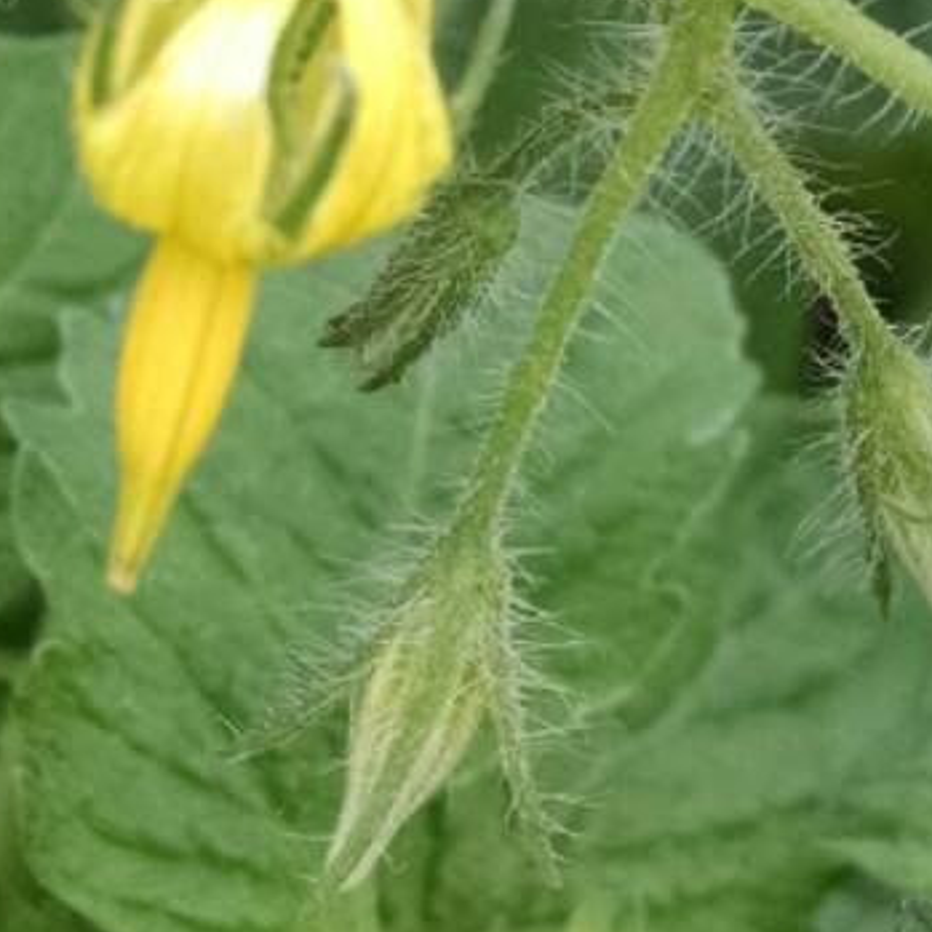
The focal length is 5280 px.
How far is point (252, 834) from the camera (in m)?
0.16
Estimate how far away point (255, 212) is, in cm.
12.3
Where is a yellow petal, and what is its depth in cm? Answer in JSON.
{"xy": [375, 89], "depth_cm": 12.0}
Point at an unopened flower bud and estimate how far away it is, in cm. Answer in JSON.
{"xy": [423, 701], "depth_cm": 14.4}
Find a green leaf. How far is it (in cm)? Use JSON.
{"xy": [313, 575], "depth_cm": 16.3}
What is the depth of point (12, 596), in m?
0.17
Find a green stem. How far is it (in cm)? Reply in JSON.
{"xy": [591, 249], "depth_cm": 14.1}
